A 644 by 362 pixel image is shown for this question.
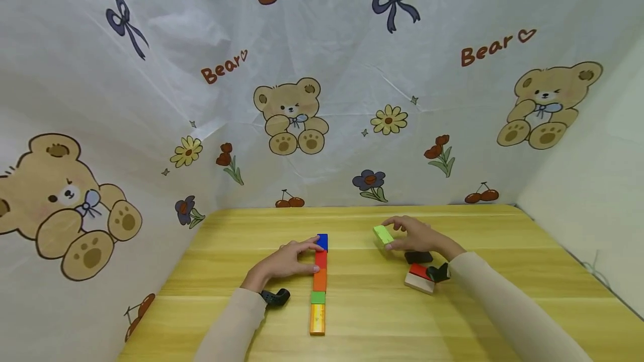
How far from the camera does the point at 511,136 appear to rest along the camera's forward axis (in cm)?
63.2

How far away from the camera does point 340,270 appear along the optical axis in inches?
22.87

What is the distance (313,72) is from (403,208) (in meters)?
0.521

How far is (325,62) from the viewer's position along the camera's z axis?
1.760 ft

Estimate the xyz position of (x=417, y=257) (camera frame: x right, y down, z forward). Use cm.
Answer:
(24.8, 21.3, 59.4)

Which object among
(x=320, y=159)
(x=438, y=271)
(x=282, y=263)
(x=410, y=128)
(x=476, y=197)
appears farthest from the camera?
(x=476, y=197)

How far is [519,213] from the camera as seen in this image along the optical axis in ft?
2.364

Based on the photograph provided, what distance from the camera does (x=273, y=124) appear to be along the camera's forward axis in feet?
2.000

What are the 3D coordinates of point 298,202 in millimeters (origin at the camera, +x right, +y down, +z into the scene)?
(-68, 79, 783)

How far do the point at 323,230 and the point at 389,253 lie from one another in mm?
192

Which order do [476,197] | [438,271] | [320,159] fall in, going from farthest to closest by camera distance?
[476,197] → [320,159] → [438,271]

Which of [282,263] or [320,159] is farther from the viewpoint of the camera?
[320,159]

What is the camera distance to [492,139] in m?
0.637

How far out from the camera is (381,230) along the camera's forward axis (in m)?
0.599

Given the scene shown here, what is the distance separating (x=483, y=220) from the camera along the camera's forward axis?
0.656 m

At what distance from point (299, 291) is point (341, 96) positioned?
522 millimetres

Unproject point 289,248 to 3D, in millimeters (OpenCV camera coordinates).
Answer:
(-72, 184, 578)

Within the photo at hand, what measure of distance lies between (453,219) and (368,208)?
24.0 centimetres

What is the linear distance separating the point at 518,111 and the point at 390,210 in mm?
440

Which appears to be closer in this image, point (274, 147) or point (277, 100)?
point (277, 100)

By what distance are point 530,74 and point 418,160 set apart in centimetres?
31.5

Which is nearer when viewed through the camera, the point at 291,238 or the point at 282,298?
the point at 282,298

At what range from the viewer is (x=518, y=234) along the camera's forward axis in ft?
2.000
